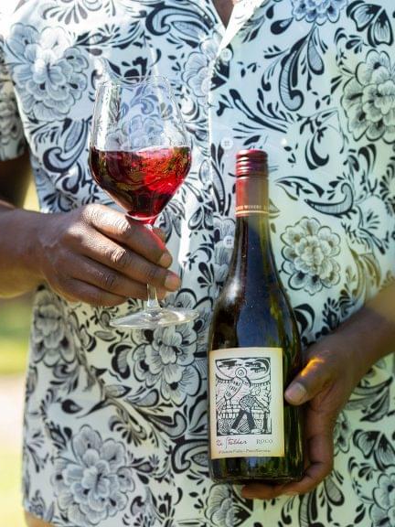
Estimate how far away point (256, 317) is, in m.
1.709
